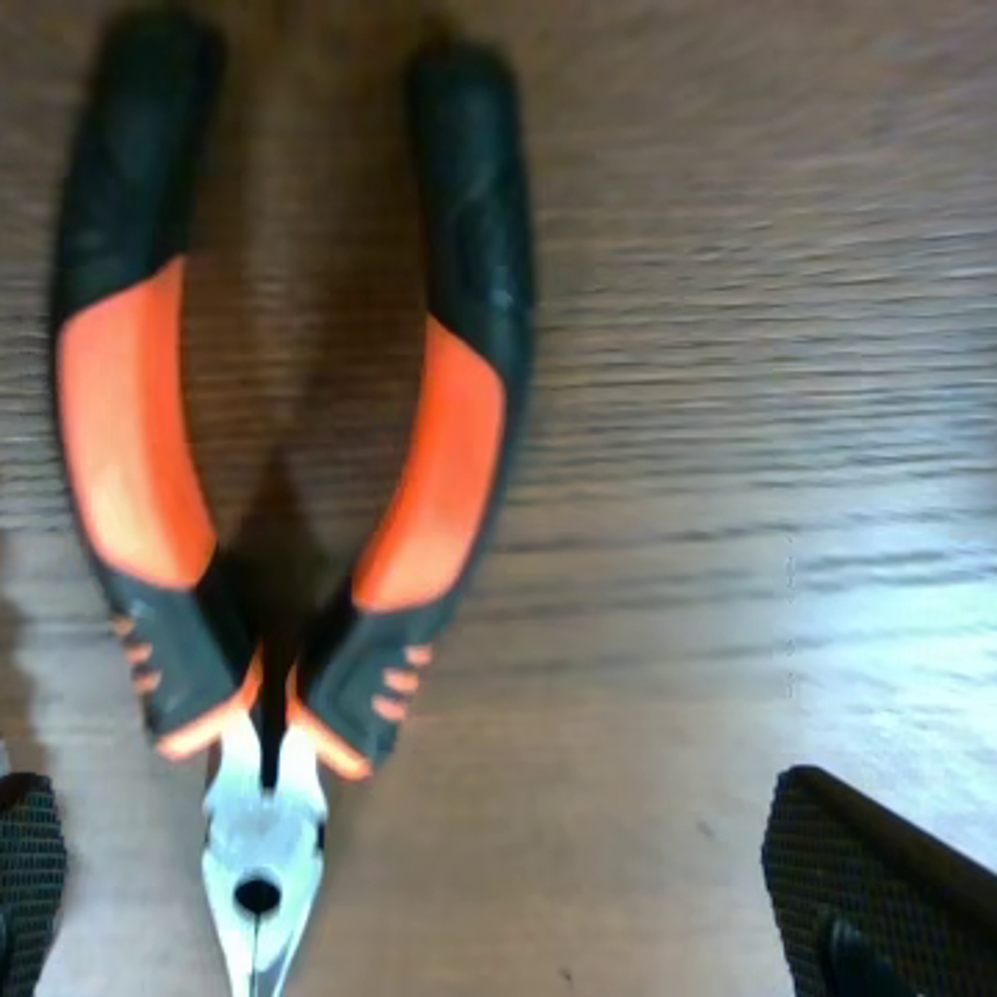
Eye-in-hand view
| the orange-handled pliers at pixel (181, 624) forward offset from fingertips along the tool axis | 0.023 meters |
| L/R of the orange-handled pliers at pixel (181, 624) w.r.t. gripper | left |
